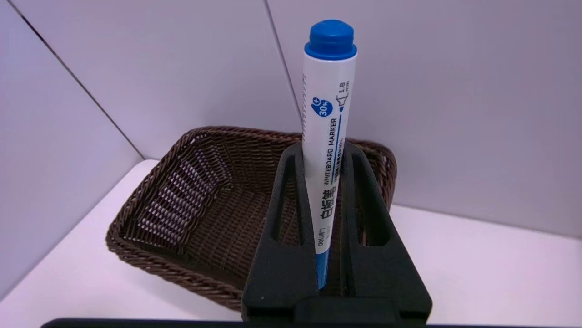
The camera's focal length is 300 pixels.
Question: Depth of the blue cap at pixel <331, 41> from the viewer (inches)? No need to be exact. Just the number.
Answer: 3

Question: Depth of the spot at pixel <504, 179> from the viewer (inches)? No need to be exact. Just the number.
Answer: 11

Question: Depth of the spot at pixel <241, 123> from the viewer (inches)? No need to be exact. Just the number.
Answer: 16

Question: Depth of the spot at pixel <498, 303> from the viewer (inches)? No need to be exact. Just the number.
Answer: 11

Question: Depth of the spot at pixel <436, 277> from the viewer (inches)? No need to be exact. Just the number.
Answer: 12

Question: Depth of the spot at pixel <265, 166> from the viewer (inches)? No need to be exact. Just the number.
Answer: 16

